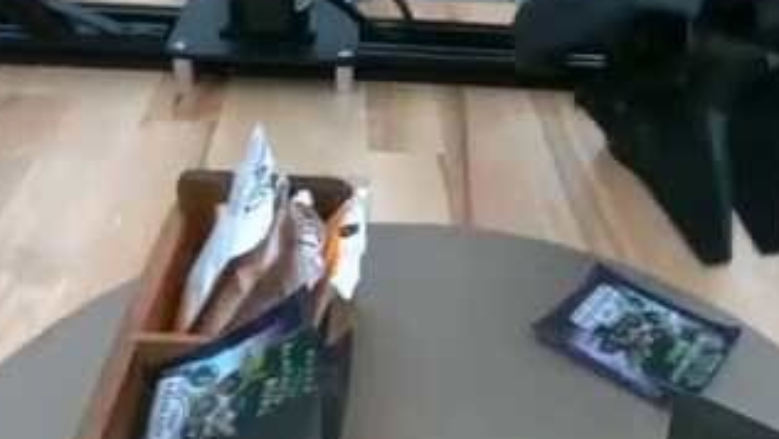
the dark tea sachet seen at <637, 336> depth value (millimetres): 362
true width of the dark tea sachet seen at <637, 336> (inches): 3.0
